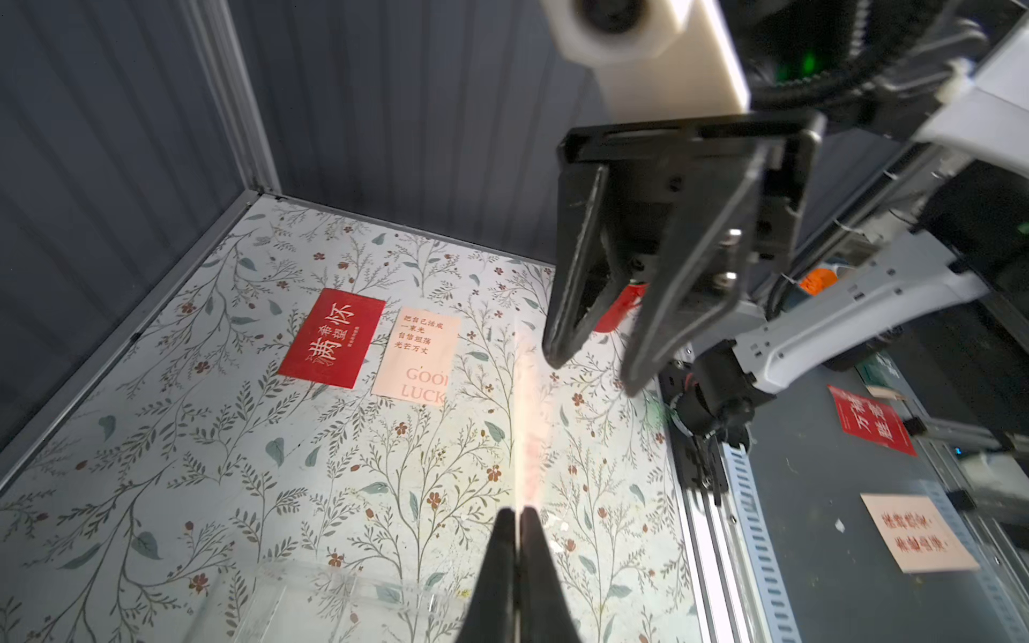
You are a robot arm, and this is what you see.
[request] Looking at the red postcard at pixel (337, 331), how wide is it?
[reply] 3.7 inches
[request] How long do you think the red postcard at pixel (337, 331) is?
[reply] 5.3 inches
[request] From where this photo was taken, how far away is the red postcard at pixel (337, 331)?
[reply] 19.9 inches
